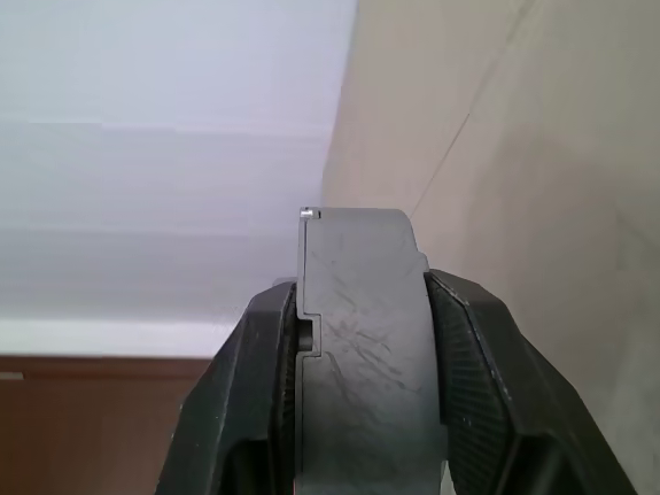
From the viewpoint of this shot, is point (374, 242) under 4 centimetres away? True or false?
False

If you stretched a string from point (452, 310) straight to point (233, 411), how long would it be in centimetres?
3.8 centimetres

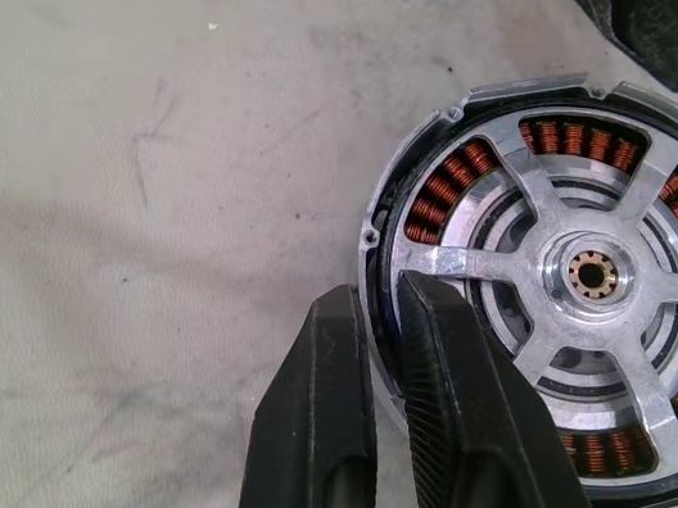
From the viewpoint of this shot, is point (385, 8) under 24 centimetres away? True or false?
True

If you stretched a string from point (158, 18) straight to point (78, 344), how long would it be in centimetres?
8.9 centimetres

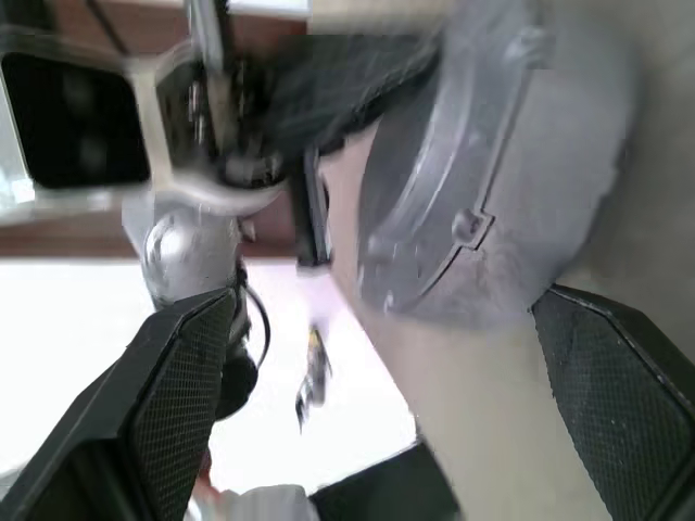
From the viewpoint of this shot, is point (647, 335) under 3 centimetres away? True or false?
False

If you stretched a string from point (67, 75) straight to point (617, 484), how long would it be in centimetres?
15.5 centimetres

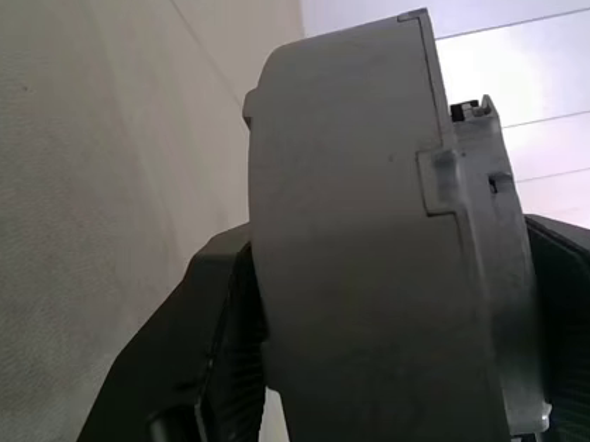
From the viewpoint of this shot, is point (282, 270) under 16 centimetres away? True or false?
True

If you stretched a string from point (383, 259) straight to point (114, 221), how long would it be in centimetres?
10.0 centimetres

